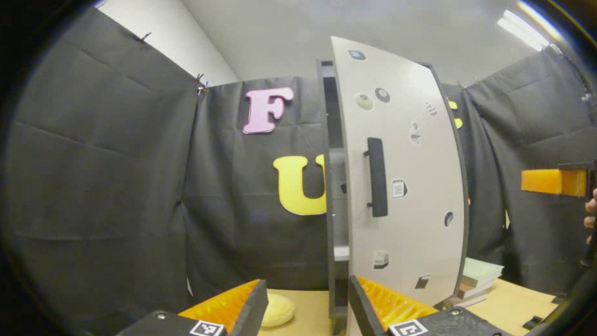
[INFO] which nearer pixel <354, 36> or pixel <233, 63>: Pixel <354, 36>.
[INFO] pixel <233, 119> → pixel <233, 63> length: 214cm.
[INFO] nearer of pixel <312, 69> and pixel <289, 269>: Pixel <289, 269>.
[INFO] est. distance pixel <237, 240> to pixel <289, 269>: 33cm.
